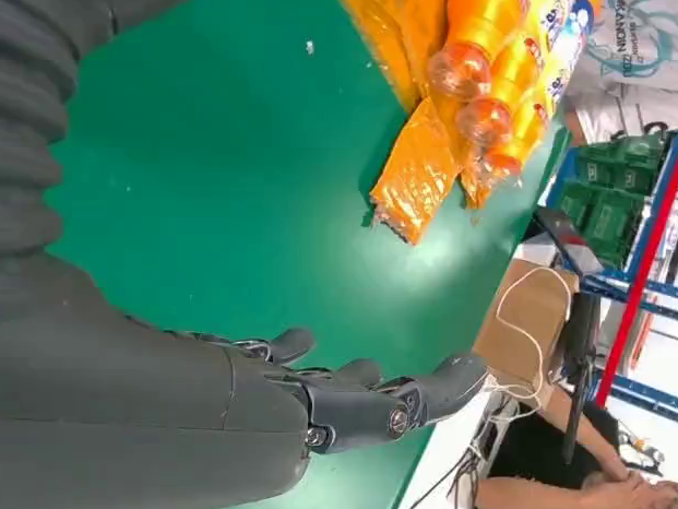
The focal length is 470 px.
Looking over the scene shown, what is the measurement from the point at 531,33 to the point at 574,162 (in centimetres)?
258.7

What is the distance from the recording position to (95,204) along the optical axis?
0.879 ft

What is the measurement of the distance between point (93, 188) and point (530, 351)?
71.0cm

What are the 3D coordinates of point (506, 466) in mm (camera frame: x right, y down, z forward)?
(419, 533, 1147)

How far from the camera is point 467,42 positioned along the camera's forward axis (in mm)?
419

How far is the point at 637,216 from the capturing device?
8.306 feet

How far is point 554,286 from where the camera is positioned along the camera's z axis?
2.648 feet

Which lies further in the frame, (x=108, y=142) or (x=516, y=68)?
(x=516, y=68)

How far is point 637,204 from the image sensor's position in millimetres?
2538

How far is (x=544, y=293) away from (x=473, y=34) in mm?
532

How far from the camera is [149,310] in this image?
1.022 feet

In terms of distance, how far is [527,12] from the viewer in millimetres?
467

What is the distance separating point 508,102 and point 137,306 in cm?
40.6

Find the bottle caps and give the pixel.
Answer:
(472,93)

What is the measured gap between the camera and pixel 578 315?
786 mm

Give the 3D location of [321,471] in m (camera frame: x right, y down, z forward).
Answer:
(-0.019, 0.249, 0.542)
